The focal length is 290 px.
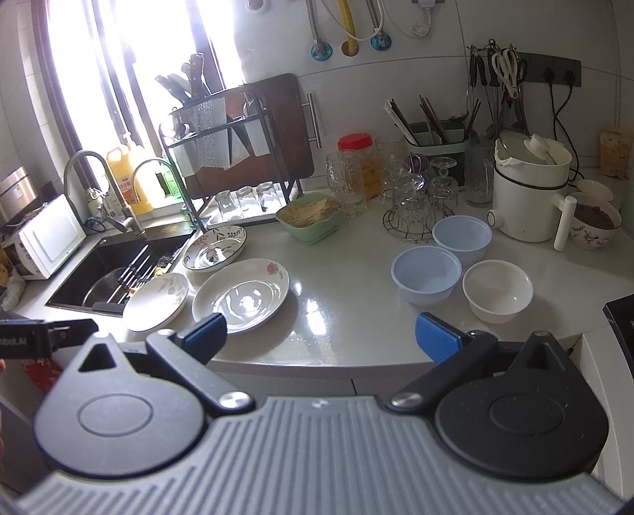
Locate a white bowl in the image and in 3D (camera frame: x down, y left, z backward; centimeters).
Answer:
[497, 291], at (7.8, -30.0, -43.3)

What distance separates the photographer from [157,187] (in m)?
1.061

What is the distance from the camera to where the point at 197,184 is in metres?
0.830

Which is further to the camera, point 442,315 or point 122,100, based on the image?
point 122,100

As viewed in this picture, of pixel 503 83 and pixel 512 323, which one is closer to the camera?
pixel 512 323

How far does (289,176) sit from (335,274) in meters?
0.338

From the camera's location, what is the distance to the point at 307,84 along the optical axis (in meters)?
0.705

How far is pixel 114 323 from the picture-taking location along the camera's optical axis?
23.05 inches

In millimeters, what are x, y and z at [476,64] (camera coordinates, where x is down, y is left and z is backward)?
(-450, -385, -552)

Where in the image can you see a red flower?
[272, 269]

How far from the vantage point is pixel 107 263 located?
1.076 meters

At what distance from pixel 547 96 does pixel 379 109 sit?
1.732 feet

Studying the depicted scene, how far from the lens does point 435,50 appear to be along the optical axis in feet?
1.961

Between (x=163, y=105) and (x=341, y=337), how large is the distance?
1027 mm

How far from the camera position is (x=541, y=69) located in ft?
1.777

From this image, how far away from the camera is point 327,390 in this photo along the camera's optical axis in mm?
437

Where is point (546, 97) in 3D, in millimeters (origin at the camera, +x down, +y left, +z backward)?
(-434, -657, -586)

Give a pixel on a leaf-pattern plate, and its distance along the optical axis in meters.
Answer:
(156, 301), 0.616 meters

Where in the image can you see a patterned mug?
[594, 224]

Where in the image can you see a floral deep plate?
(216, 247)

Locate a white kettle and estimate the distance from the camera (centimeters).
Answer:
(529, 186), 43.5 centimeters

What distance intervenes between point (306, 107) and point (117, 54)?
865 mm

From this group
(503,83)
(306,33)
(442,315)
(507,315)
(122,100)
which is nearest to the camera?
(507,315)
